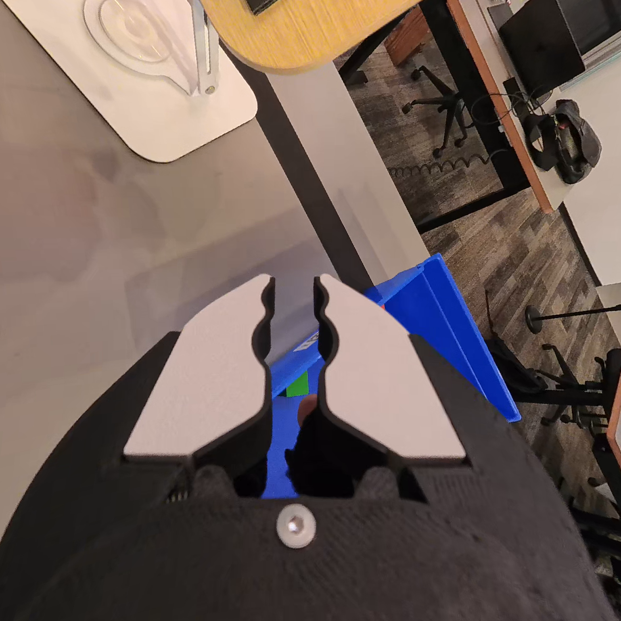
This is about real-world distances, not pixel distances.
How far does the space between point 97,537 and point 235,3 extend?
0.766ft

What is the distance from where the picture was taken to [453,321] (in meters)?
0.372

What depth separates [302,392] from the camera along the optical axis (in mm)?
313

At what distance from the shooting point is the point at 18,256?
0.226 m

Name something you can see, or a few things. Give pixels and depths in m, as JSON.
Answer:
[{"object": "grey table", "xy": [35, 247], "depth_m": 0.232}]

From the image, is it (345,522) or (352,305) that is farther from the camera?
(352,305)

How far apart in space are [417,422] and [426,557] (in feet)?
0.087

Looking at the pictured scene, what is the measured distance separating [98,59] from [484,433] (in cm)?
39.4

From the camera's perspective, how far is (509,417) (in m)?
0.383

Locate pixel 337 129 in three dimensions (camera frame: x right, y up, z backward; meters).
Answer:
(0.037, 0.252, -0.445)

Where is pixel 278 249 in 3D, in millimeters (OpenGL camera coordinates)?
(-36, 68, -356)

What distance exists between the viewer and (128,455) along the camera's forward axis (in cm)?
6.2

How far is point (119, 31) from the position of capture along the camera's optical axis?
0.923ft

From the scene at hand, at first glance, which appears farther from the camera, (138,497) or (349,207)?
(349,207)

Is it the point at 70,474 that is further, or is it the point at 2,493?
the point at 2,493

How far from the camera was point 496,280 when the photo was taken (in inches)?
105.59

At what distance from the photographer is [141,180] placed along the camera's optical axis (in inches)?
11.15

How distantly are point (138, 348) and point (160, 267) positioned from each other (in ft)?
0.239
